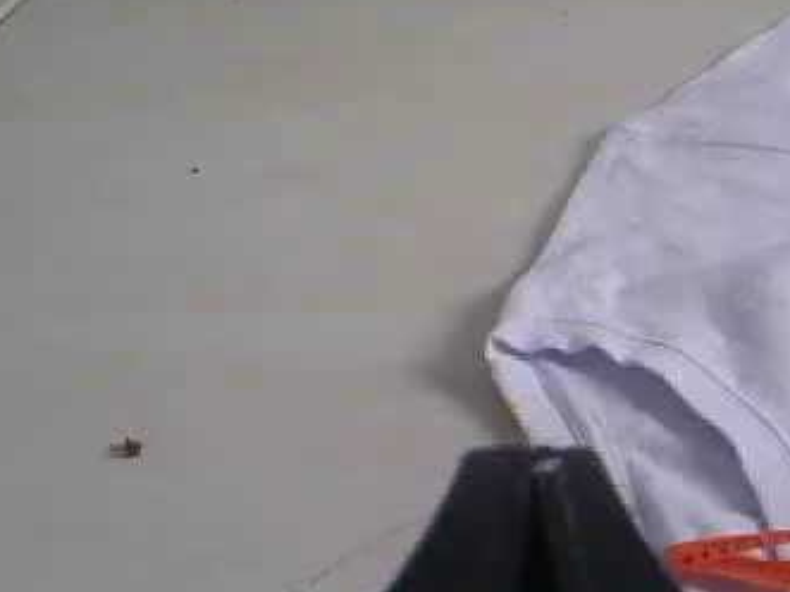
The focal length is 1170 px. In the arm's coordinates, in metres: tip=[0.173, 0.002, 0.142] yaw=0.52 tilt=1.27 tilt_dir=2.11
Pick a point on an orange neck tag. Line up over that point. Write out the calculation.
Orange neck tag: at (755, 552)
Where the gripper would land: below the image
Offset right in the image ≈ 0.051 m
Offset up in the image ≈ 0.126 m
Image right, in the arm's axes = (cos(yaw), sin(yaw)) = (cos(0.52), sin(0.52)) = (0.868, 0.497)
Image up, in the arm's axes = (-sin(yaw), cos(yaw)) = (-0.497, 0.868)
Move = offset right × image right + offset up × image up = 0.051 × (0.868, 0.497) + 0.126 × (-0.497, 0.868) = (-0.018, 0.135) m
Goal = tip + move = (0.173, 0.002) + (-0.018, 0.135) = (0.155, 0.137) m
Distance to move = √((-0.018)² + 0.135²) = 0.136 m
Lined up before the move (within 0.02 m)? 0.136 ≥ 0.02, so no
